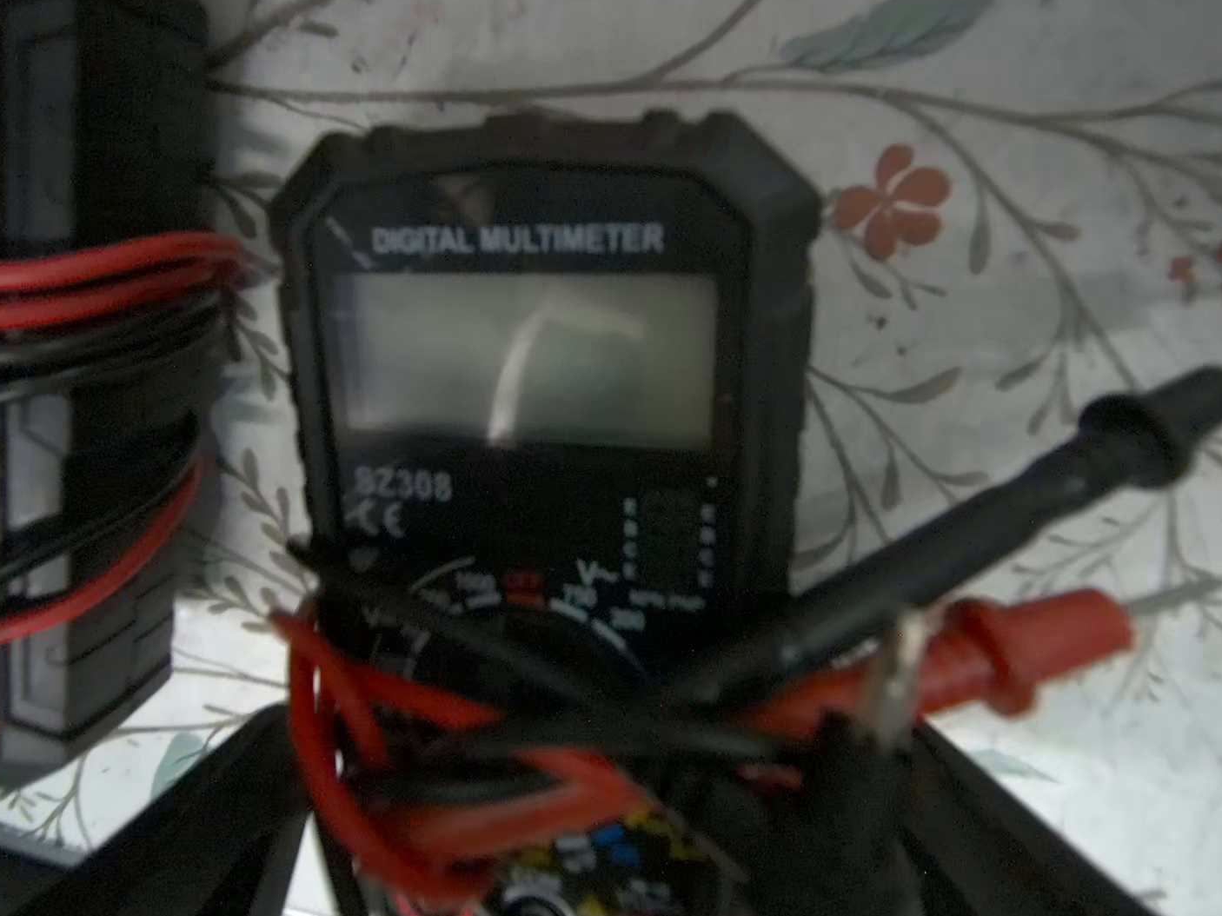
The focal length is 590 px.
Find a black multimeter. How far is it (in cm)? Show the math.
Pixel: (546, 286)
Edges: (297, 404), (802, 395)
Apparent size = sqrt((802 - 297)^2 + (404 - 395)^2) = 505 px
True size: about 6.5 cm
Distance from the camera = focal length * true size / apparent size = 590 * 6.5 / 505 = 7.6 cm
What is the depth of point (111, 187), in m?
0.08
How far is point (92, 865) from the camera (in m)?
0.06
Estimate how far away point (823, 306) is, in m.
0.10
